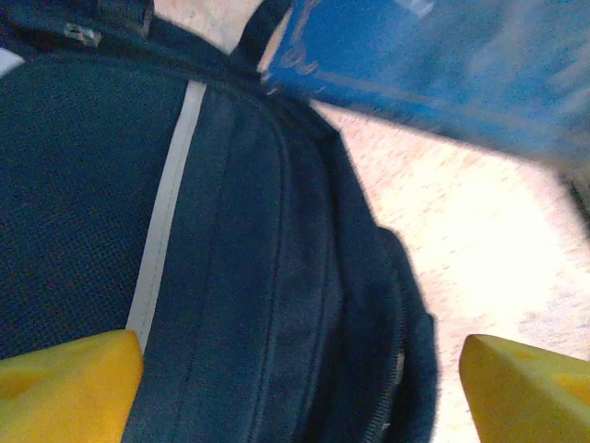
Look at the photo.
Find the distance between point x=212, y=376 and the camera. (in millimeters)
~150 millimeters
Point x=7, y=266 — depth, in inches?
~5.7 inches
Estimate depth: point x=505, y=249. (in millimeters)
~278 millimeters
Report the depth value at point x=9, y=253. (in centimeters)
~14.6 centimeters
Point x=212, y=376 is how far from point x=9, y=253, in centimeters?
~9.8 centimeters
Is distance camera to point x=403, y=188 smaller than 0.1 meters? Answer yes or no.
no
